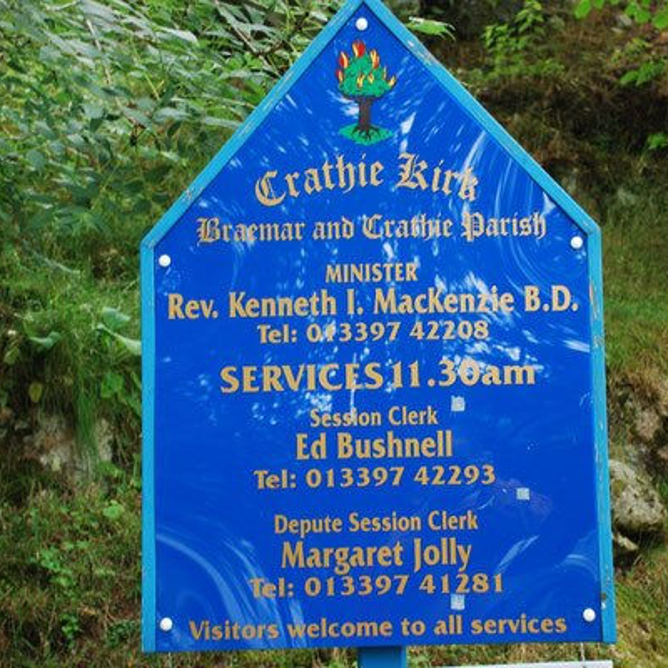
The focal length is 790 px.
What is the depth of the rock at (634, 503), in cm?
380.1
